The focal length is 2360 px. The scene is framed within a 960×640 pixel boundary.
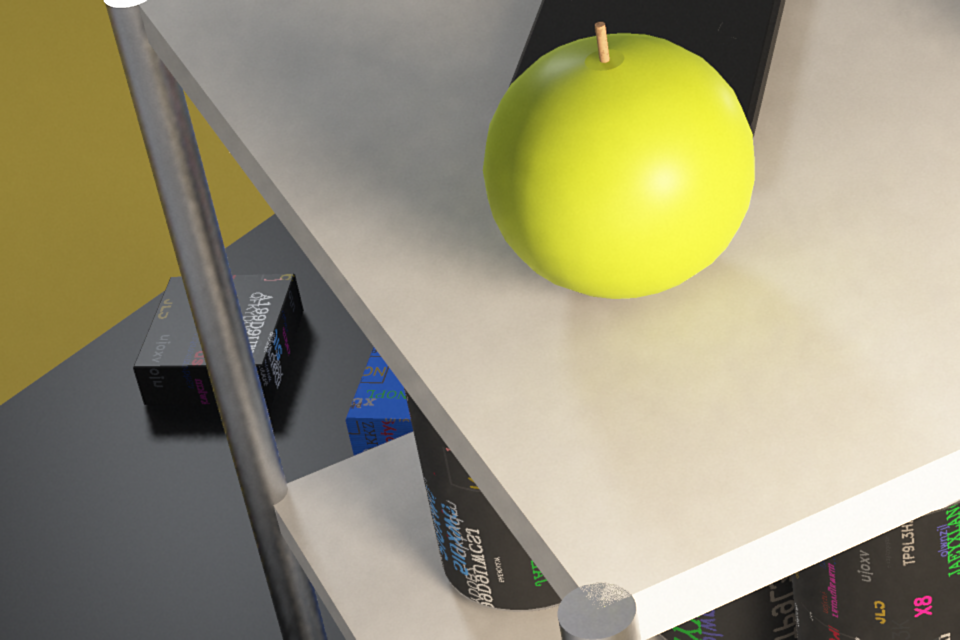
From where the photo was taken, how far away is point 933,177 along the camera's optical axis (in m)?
0.633

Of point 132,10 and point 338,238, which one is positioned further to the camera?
point 132,10

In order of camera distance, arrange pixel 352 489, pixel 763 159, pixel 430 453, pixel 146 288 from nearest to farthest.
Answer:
pixel 763 159
pixel 430 453
pixel 352 489
pixel 146 288

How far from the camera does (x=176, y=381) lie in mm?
1346

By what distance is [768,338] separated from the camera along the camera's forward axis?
0.589m

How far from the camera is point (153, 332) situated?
53.84 inches

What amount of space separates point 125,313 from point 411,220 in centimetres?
202.6

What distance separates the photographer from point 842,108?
2.184 feet

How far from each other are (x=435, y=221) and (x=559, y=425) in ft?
0.322

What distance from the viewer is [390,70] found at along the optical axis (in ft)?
2.356

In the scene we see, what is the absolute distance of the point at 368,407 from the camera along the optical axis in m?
1.007

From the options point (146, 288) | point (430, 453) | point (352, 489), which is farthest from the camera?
point (146, 288)

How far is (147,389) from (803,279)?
31.39 inches

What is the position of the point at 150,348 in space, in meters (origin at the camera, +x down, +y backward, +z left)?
(0.016, -1.356, 0.190)

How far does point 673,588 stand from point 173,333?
0.864m

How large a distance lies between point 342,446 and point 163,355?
12.3 cm

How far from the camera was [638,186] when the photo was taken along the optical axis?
56.9 cm

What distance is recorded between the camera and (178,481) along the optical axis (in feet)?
4.277

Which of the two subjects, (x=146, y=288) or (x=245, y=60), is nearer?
(x=245, y=60)

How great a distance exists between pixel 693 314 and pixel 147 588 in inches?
27.23

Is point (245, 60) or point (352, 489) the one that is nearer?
point (245, 60)

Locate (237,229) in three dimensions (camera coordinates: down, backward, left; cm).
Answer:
(-10.5, -274.3, 28.2)

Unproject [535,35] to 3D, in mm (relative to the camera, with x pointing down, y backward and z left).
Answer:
(-85, -706, -17)
